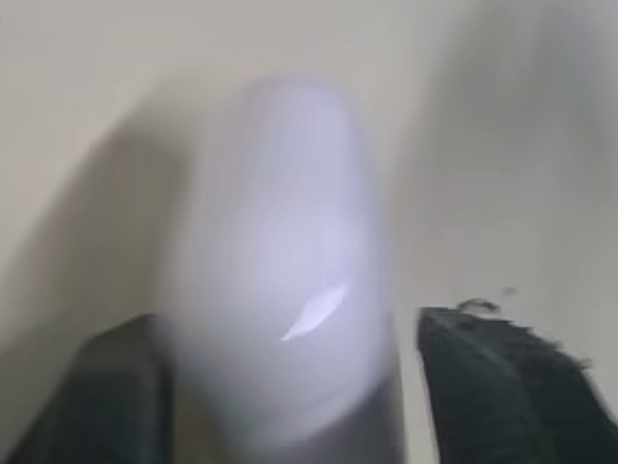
The distance from the camera to the spot at (296, 164) is 8.7 centimetres.
Of the spot at (38, 310) and the case at (288, 328), the one farther from the camera is the spot at (38, 310).
The distance between the camera and the spot at (98, 345) comes out to 8.9 centimetres.
The camera sees the spot at (301, 219) at a depth of 8.0 centimetres.
The spot at (462, 431) and the spot at (590, 228) differ in depth, and the closer of them is the spot at (462, 431).
The case at (288, 328) lies at a distance from the spot at (98, 345) of about 2.4 centimetres.
The distance between the camera and the spot at (34, 319) comes out to 10.0 centimetres.
